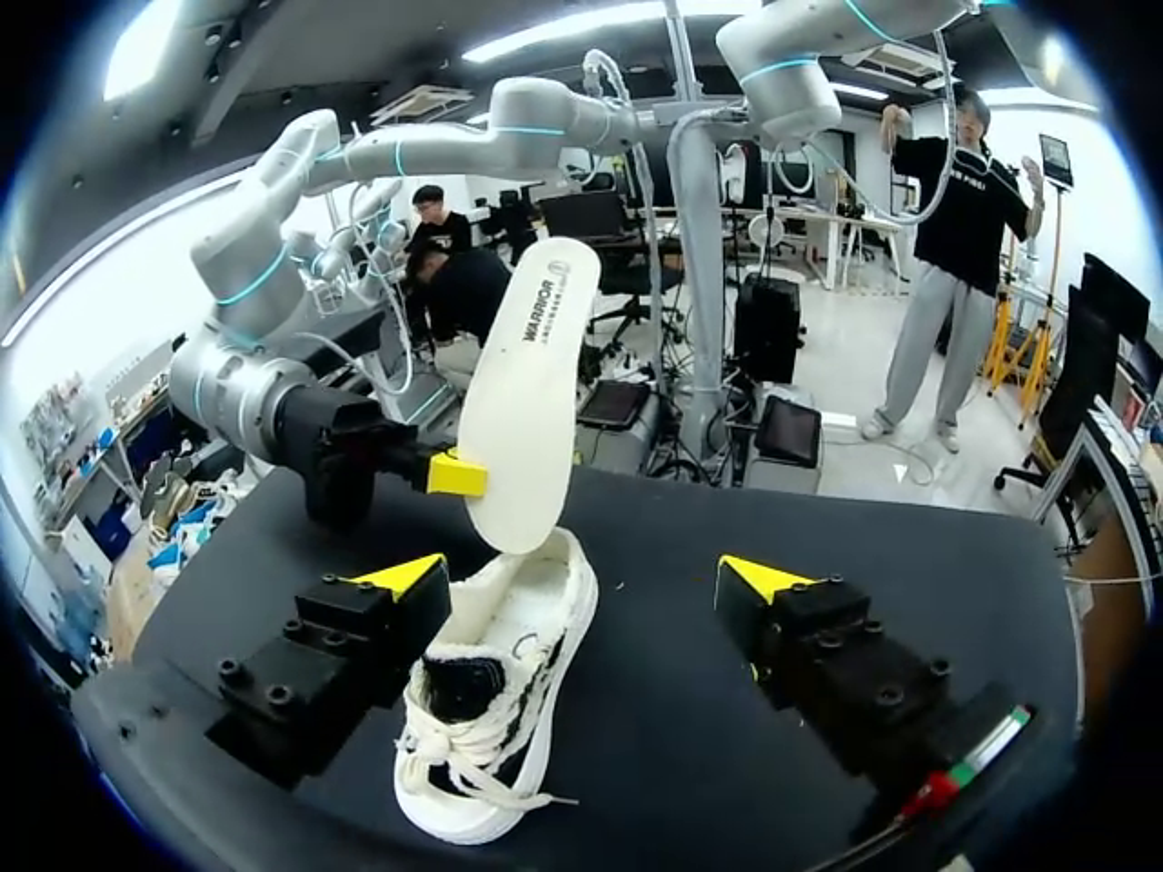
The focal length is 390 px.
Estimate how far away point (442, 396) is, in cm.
197.6
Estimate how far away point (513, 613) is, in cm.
28.5
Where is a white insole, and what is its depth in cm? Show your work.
Pixel: (526, 400)
Endpoints: (469, 385), (577, 401)
Size in the image = sqrt((577 - 469)^2 + (401 - 385)^2) = 109 px
Physical size: about 8.0 cm
Distance from the camera = focal length * physical size / size in the image = 390 * 8.0 / 109 = 28.6 cm
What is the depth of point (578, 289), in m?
0.282
